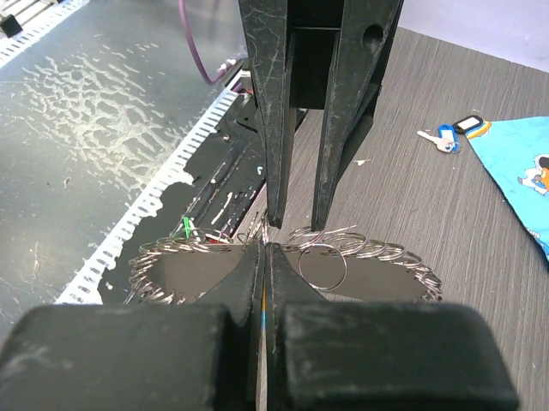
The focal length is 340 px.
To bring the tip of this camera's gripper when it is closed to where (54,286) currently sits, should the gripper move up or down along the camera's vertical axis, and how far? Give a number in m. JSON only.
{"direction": "down", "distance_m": 0.067}

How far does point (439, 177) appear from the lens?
1.470 feet

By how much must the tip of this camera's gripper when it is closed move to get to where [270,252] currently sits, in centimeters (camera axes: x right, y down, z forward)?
(0.2, -0.1, -2.1)

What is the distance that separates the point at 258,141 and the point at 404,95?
24.6cm

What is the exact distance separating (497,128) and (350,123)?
0.468 meters

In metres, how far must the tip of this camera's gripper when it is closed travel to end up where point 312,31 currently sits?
0.101

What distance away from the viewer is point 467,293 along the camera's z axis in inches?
14.74

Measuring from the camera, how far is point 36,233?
15.50 inches

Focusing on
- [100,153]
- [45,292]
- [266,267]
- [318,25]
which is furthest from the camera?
[100,153]

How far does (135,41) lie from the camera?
0.561 metres

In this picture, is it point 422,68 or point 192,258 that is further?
point 422,68

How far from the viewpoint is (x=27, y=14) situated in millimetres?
590

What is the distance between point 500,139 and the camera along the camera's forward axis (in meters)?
0.475

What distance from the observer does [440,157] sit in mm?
464

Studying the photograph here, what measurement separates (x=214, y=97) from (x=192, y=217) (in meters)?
0.202

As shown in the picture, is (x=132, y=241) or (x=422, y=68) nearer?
(x=132, y=241)

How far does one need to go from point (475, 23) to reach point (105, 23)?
650 millimetres

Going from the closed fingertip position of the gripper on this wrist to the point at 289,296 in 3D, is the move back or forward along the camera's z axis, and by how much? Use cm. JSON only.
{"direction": "back", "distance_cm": 6.3}

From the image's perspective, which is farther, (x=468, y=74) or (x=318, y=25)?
(x=468, y=74)

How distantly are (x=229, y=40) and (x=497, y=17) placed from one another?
1.509 ft

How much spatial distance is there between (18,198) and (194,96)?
26.9 centimetres

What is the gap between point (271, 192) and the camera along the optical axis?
0.148 metres

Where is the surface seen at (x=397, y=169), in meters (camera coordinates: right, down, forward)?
(0.172, -0.054, 0.454)

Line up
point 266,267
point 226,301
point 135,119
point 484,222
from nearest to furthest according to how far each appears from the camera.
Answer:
point 226,301
point 266,267
point 484,222
point 135,119

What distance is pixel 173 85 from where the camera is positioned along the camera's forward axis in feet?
1.688

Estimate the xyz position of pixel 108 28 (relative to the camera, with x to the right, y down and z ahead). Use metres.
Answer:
(-0.278, -0.312, 0.575)

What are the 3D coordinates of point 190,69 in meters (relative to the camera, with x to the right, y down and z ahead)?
(-0.127, -0.222, 0.531)
